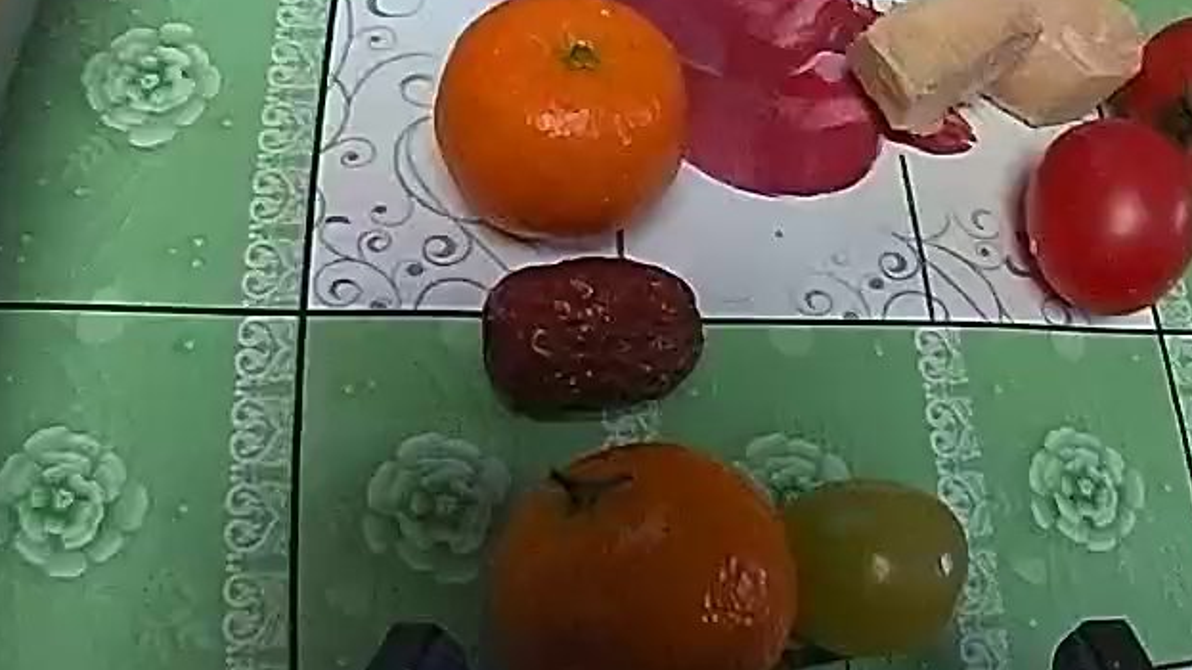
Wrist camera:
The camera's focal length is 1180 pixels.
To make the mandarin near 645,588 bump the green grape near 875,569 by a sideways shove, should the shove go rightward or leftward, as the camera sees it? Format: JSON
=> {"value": "rightward"}
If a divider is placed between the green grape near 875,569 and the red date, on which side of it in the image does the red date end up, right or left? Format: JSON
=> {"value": "left"}
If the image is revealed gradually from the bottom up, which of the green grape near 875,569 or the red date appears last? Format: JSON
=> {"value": "the red date"}
